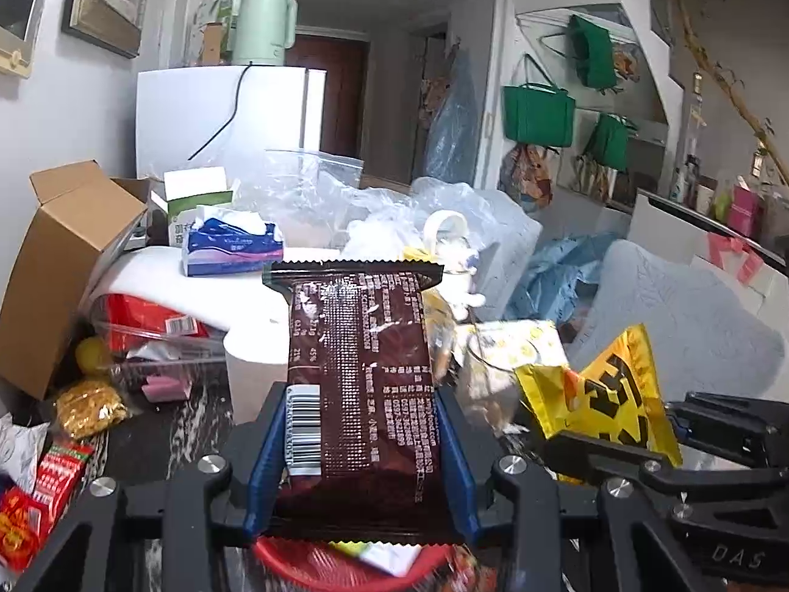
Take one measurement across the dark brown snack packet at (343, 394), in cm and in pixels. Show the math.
Physical span ≈ 4.3 cm
Edges: (286, 395), (432, 393)
Span in the image = √((432 − 286)² + (395 − 393)²) = 146 px
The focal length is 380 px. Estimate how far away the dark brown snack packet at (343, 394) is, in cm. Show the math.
Depth = focal length × physical span ÷ span in the image = 380 × 4.3 ÷ 146 = 11.2 cm
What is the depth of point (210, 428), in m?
0.380
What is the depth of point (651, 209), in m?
1.284
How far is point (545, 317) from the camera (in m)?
1.561
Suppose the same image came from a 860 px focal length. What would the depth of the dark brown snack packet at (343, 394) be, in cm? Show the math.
Depth = focal length × physical span ÷ span in the image = 860 × 4.3 ÷ 146 = 25.3 cm
